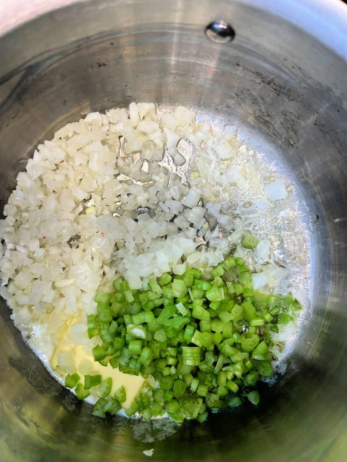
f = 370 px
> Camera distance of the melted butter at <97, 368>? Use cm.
20.8
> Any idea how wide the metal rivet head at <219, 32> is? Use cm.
1.2
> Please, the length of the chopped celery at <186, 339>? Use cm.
13.3
